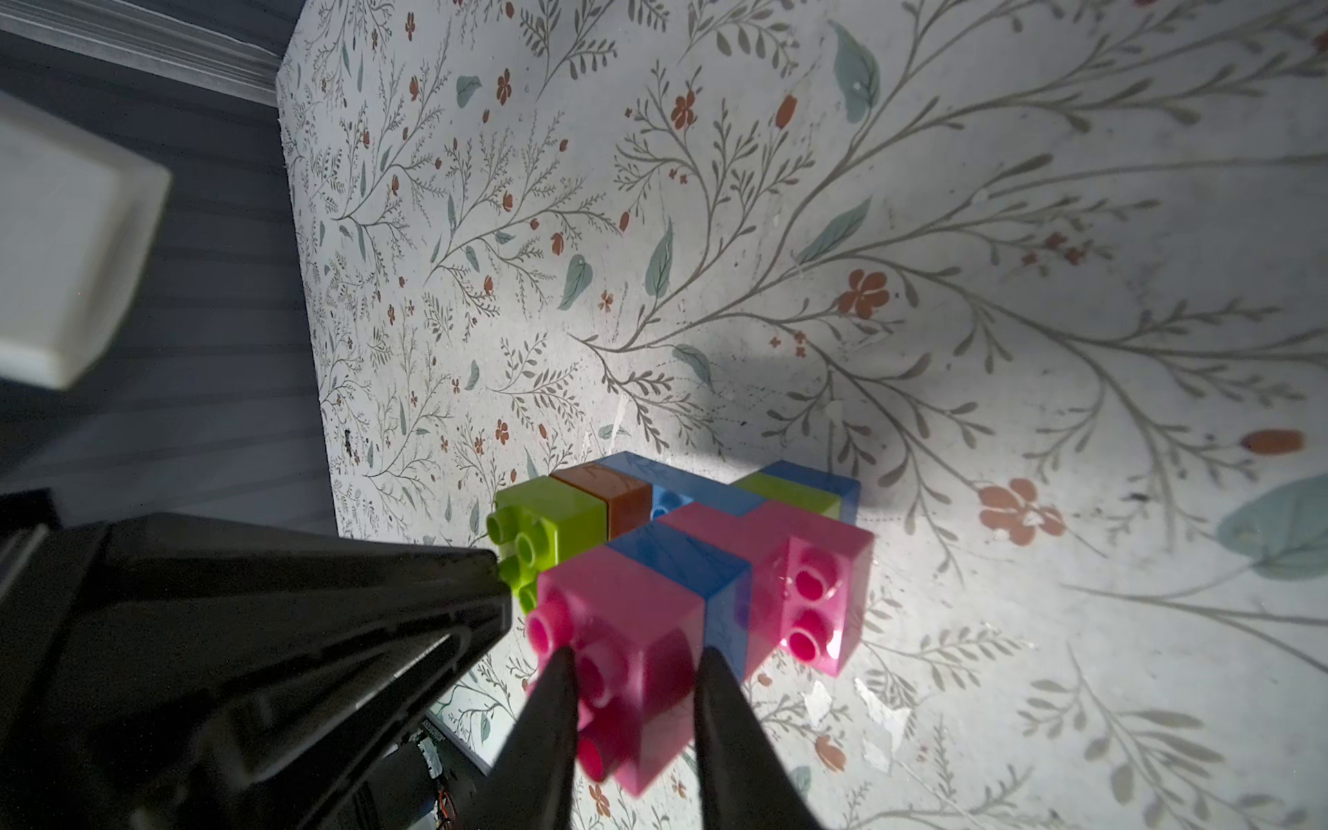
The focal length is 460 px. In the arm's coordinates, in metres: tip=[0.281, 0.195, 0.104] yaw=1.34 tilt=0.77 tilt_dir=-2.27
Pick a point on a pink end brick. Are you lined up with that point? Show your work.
Pink end brick: pixel (617, 597)
Going straight down, the gripper lands at: (647, 671)
Gap right in the picture: about -0.006 m
Gap up in the picture: about 0.015 m
Picture right, in the arm's axes = (cos(yaw), sin(yaw)) = (cos(1.34), sin(1.34)) = (0.229, 0.973)
Picture up, in the arm's axes = (-sin(yaw), cos(yaw)) = (-0.973, 0.229)
Move = gap right * picture right + gap up * picture up = -0.006 * (0.229, 0.973) + 0.015 * (-0.973, 0.229) = (-0.016, -0.002) m
Target = tip + move = (0.281, 0.195) + (-0.016, -0.002) = (0.265, 0.193) m
Distance to move = sqrt((-0.016)^2 + (-0.002)^2) = 0.016 m
Lined up (within 0.02 m)? 0.016 < 0.02, so yes
